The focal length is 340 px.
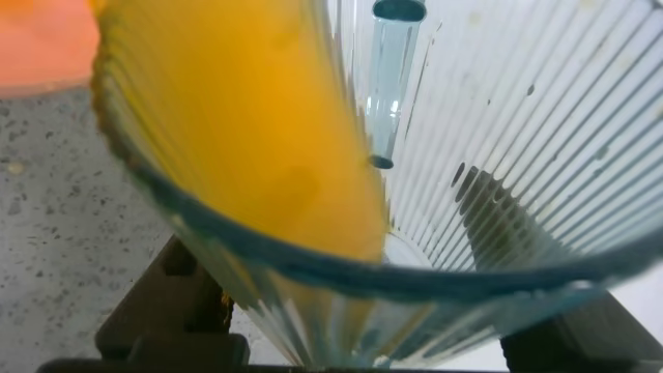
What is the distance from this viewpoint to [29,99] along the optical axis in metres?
0.129

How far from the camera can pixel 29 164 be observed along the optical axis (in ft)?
0.430

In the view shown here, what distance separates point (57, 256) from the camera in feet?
0.465

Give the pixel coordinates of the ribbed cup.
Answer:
[488, 135]

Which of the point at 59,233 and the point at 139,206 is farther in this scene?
the point at 139,206

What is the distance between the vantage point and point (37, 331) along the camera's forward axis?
0.454ft

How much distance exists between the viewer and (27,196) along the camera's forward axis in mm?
131

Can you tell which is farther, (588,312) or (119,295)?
(119,295)

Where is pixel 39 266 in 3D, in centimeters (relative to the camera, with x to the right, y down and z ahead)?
(-11.9, 3.1, 13.7)

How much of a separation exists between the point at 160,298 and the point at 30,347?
0.116m

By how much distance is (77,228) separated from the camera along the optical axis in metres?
0.148

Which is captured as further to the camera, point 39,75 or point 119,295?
point 119,295

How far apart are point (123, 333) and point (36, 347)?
0.386 ft

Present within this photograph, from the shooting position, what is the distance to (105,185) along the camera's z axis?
157 millimetres

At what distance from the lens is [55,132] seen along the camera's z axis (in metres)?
0.137

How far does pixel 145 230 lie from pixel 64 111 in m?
0.068

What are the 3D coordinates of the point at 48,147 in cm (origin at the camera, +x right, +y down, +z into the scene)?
(-11.5, -1.7, 13.6)

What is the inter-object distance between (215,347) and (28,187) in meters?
0.125
